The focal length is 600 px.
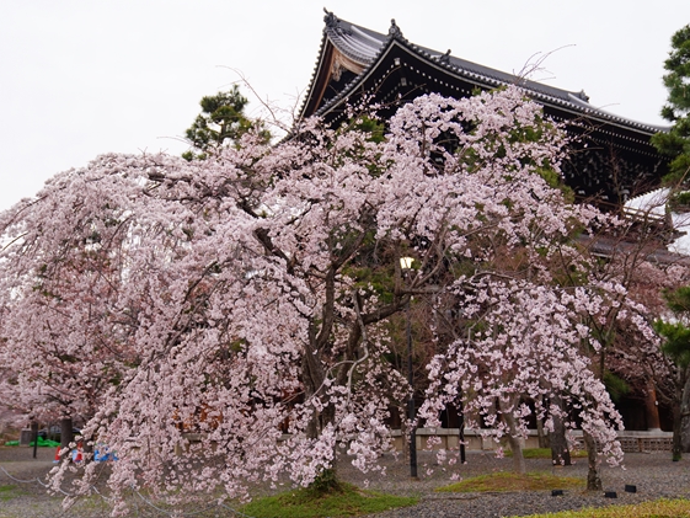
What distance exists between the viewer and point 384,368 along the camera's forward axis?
51.9 feet

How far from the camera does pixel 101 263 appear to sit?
732 cm

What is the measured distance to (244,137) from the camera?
10.8m

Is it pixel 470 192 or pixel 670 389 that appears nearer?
pixel 470 192

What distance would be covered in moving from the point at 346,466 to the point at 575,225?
8381mm

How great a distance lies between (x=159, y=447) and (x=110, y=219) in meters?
2.82

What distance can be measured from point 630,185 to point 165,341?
2114 centimetres

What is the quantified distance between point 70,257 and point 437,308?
609 cm

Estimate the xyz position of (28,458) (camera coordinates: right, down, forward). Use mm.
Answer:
(-15776, 9938, 29995)

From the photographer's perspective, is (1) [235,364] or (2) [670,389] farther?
(2) [670,389]

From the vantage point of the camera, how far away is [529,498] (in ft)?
31.0

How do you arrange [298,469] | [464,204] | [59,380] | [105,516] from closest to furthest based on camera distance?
[298,469]
[464,204]
[105,516]
[59,380]

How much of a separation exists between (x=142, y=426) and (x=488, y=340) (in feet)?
14.5

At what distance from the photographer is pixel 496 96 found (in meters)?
8.47

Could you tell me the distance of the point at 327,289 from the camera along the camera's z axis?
8871 millimetres

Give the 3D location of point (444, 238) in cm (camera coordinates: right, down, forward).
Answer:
(143, -30, 868)

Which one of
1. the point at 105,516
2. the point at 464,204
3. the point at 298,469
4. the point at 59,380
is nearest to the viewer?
the point at 298,469

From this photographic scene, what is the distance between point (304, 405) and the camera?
7587 millimetres

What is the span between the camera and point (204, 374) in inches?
331

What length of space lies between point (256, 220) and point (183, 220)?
2.86ft

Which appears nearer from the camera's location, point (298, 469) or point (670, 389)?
point (298, 469)

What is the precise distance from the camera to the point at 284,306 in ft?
22.2

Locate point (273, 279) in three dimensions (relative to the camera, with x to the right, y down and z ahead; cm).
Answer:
(-80, 23, 674)
